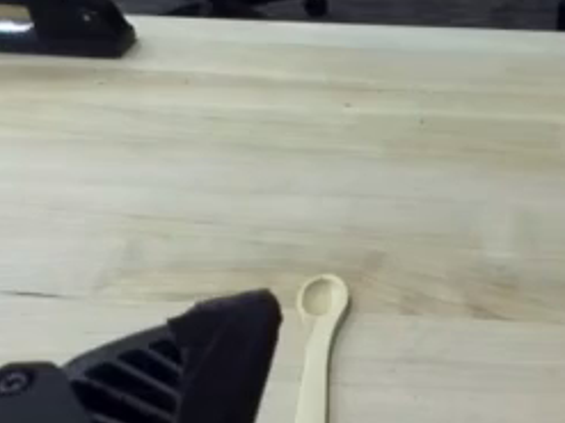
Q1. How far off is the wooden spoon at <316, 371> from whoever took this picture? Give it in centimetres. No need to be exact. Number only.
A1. 37

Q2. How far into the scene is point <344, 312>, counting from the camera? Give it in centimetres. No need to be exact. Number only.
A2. 40

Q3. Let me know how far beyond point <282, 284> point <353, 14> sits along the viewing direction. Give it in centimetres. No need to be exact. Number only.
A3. 228

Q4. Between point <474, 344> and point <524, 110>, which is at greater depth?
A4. point <524, 110>

